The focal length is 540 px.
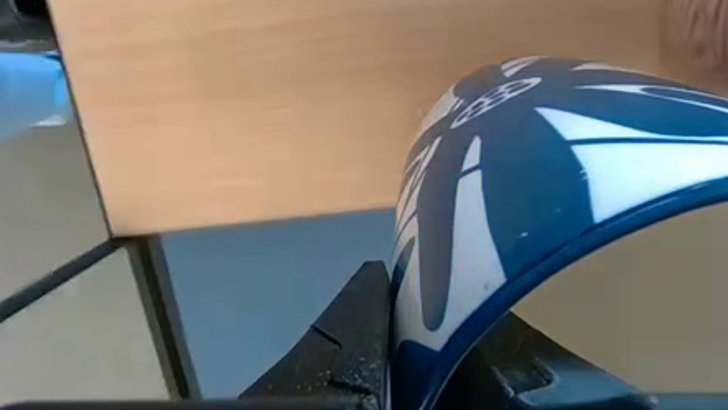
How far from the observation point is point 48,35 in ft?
0.65

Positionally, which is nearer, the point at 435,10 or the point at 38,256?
the point at 435,10

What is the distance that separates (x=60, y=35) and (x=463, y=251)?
0.17 metres

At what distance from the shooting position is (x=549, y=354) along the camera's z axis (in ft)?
0.23

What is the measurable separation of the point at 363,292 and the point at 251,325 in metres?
0.19

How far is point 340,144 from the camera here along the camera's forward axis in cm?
18.8

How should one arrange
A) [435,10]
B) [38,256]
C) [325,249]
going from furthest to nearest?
[38,256]
[325,249]
[435,10]

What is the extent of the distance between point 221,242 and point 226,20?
4.27 inches

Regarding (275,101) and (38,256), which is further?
(38,256)

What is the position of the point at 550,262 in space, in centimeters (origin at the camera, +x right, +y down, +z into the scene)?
(2.3, 0.7, 6.5)

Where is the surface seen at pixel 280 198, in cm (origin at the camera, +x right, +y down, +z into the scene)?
(-3.0, -0.2, 19.7)

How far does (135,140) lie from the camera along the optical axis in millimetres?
197

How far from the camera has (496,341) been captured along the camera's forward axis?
73 millimetres

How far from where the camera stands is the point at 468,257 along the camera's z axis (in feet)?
0.25

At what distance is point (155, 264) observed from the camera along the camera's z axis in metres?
0.26

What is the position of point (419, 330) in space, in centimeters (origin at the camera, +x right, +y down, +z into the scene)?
(0.8, 1.9, 8.0)

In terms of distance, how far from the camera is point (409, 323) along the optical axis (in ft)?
0.27

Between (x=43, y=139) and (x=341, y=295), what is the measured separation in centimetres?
117.0

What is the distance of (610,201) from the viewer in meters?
0.07

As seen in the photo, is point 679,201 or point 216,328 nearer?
point 679,201

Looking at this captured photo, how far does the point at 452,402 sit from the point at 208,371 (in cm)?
21.8

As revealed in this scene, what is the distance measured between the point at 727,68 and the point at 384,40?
10.4 cm

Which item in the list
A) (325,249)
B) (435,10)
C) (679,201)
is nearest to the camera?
(679,201)
